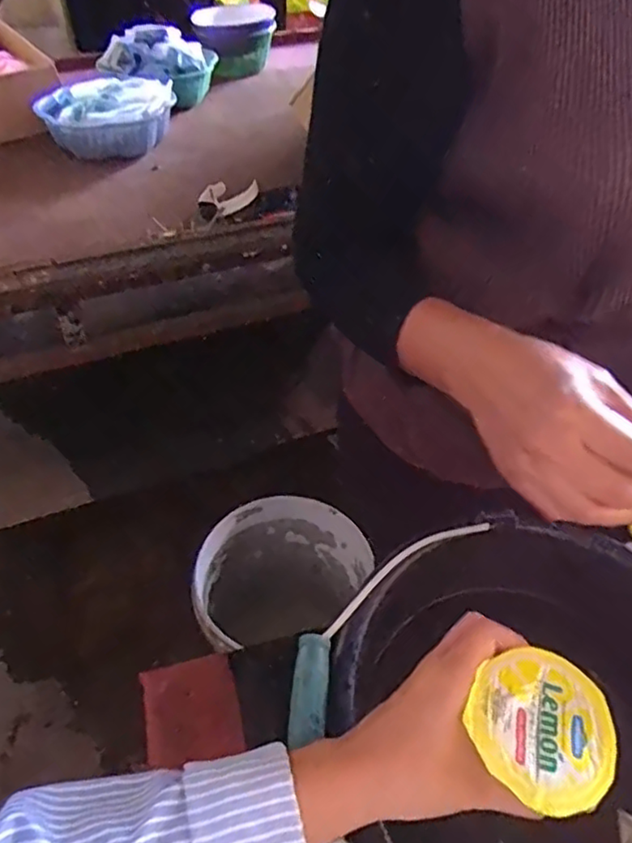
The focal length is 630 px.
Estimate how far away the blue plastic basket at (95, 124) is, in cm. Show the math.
Edges: (32, 108), (175, 101)
True span ~ 29.6 cm
Span in the image = sqrt((175 - 32)**2 + (108 - 101)**2) = 143 px
Depth = focal length * true span / span in the image = 630 * 29.6 / 143 = 130.4 cm
